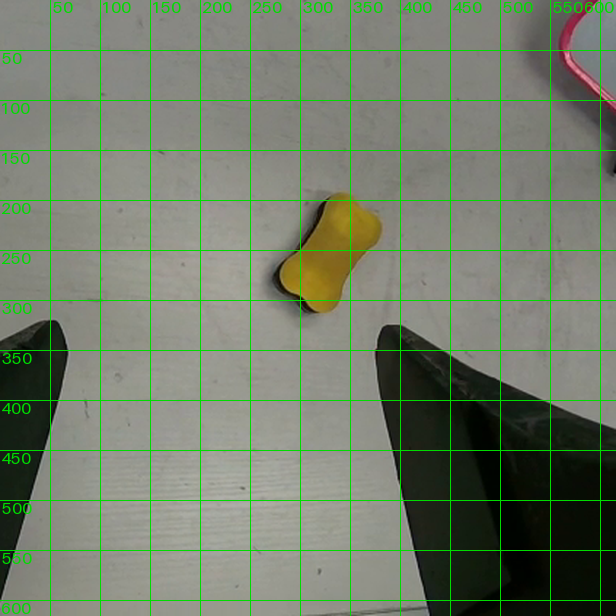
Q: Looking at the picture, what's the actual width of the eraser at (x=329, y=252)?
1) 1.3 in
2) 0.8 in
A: 1)
